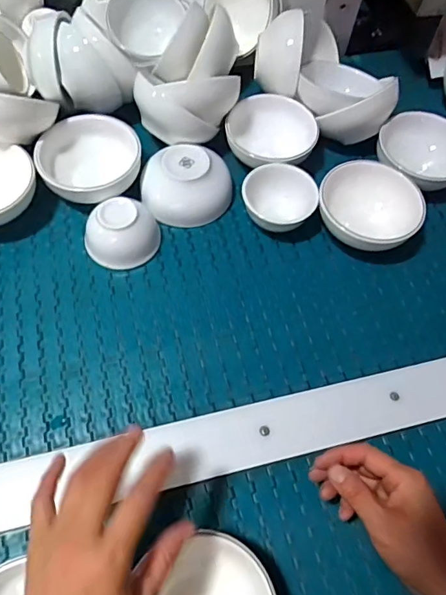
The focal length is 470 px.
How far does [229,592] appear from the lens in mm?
366

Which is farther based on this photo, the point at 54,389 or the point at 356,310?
the point at 356,310

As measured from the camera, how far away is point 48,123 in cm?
55.0

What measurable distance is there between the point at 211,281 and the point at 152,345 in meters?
0.098

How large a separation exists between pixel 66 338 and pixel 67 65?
0.334 metres

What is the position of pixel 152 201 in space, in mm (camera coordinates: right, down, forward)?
(-84, -113, 558)

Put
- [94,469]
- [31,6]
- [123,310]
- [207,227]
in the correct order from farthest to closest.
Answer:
[31,6] > [207,227] > [123,310] > [94,469]

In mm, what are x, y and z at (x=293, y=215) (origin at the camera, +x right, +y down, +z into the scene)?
(85, -99, 566)

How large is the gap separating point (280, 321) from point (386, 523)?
0.229m

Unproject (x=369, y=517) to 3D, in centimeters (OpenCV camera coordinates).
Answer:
(10.4, 15.6, 33.7)

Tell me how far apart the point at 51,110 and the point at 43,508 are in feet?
1.440

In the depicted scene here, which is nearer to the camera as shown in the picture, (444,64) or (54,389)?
(54,389)

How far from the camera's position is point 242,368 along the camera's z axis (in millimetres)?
483

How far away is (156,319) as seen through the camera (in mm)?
504

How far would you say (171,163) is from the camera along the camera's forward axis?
0.545 m

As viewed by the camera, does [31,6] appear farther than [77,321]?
Yes

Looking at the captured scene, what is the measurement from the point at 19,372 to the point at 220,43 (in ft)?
1.514

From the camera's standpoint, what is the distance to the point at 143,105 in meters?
0.566

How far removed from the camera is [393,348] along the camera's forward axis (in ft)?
1.651

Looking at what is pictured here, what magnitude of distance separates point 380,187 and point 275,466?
0.342 m

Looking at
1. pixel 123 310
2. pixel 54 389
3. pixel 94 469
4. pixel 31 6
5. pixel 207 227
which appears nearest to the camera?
pixel 94 469

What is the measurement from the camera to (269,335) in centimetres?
50.2

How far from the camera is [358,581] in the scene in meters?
0.399
